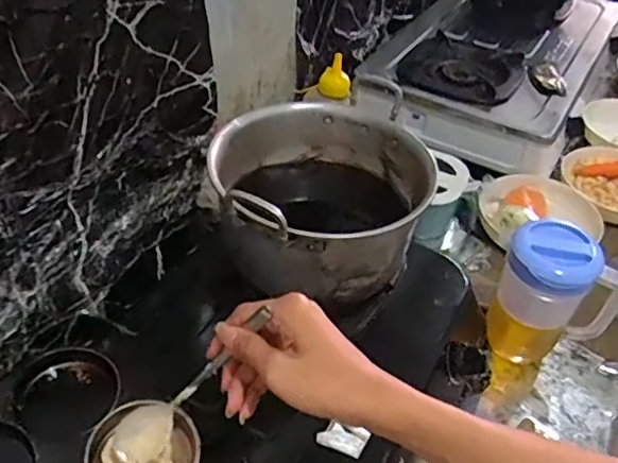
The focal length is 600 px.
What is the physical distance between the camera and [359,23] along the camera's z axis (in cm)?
107.4

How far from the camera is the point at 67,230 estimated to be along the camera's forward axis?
606 mm

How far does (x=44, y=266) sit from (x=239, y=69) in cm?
36.1

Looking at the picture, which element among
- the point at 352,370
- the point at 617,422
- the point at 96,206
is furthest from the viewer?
the point at 617,422

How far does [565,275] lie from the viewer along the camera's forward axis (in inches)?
26.00

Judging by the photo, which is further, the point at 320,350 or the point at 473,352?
the point at 473,352

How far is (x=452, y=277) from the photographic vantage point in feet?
2.477

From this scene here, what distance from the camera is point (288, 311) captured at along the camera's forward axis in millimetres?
411

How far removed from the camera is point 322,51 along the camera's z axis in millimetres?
977

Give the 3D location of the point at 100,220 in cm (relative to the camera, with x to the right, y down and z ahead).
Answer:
(-22.2, -1.2, 63.8)

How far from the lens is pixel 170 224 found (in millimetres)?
746

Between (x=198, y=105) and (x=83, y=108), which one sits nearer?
(x=83, y=108)

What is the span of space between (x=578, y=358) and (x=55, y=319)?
2.099 feet

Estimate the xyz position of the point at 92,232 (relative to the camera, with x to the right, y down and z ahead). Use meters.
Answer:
(-0.228, 0.001, 0.632)

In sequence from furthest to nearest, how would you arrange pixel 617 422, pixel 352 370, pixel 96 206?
pixel 617 422 > pixel 96 206 > pixel 352 370

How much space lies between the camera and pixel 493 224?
2.993ft

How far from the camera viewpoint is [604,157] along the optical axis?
1023 millimetres

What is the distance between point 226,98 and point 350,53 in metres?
0.366

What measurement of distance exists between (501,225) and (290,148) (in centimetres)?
36.8

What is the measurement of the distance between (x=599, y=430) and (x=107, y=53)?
683mm

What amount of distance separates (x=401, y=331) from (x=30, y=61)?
0.516 meters

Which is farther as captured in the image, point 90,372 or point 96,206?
point 96,206

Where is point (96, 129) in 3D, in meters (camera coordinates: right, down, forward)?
(-0.210, -0.101, 0.591)
